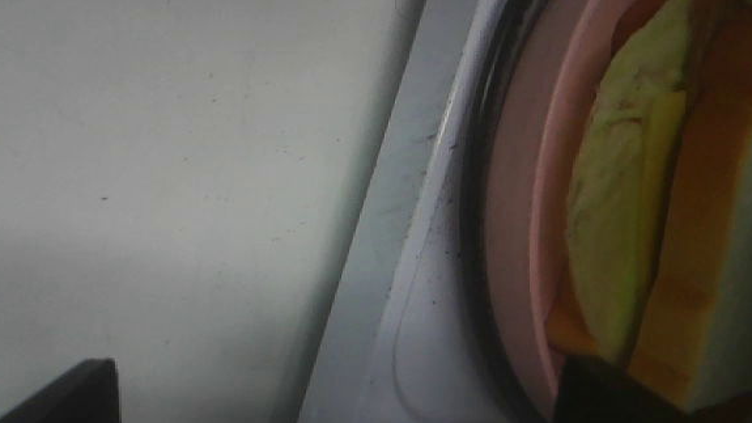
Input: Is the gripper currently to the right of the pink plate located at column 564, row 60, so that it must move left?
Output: No
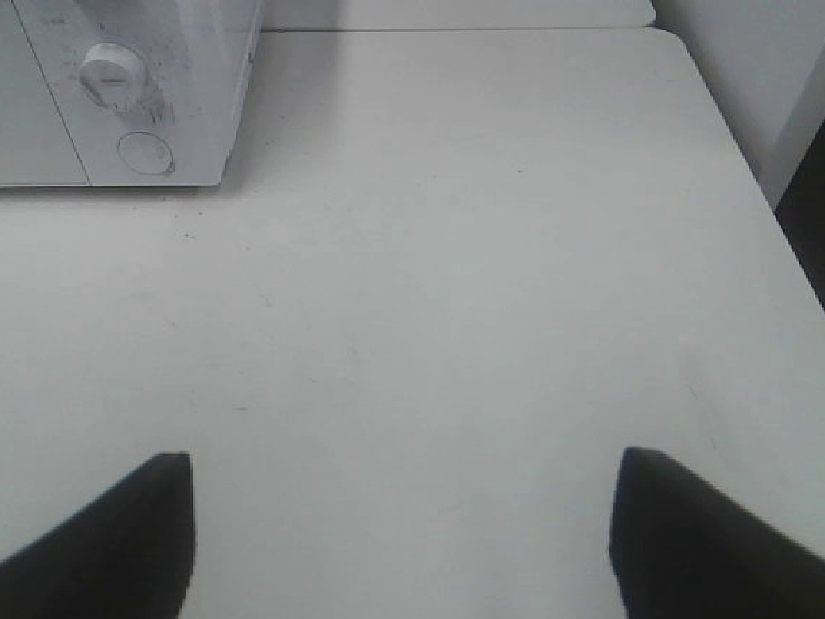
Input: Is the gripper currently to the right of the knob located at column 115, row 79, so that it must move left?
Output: Yes
